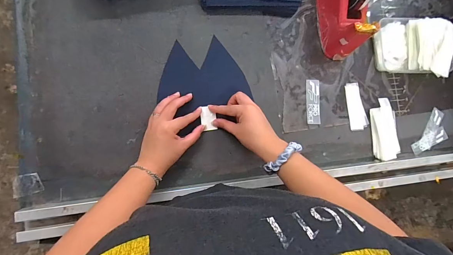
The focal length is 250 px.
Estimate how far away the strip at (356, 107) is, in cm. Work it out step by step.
Edges: (352, 83), (360, 130)
True size ≈ 10.4 cm
Size in the image = √((360 − 352)² + (130 − 83)²) = 48 px
Distance = focal length × true size ÷ size in the image = 250 × 10.4 ÷ 48 = 54.2 cm
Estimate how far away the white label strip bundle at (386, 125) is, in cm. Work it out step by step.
Edges: (378, 98), (388, 161)
True size ≈ 13.5 cm
Size in the image = √((388 − 378)² + (161 − 98)²) = 64 px
Distance = focal length × true size ÷ size in the image = 250 × 13.5 ÷ 64 = 52.7 cm
